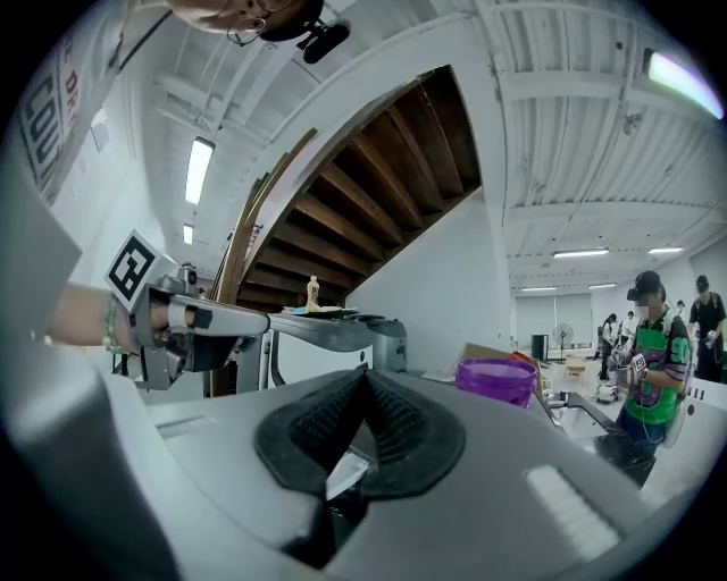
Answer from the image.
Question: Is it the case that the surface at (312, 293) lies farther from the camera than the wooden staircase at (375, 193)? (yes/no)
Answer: no

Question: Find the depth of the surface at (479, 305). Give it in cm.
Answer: Its depth is about 131.8 centimeters.

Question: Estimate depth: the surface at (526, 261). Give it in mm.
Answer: It's about 2894 millimeters away.

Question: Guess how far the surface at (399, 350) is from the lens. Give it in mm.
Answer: About 1329 millimeters.

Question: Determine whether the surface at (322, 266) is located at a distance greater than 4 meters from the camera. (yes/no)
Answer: no

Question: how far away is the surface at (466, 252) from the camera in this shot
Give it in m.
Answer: Close to 1.472 meters.

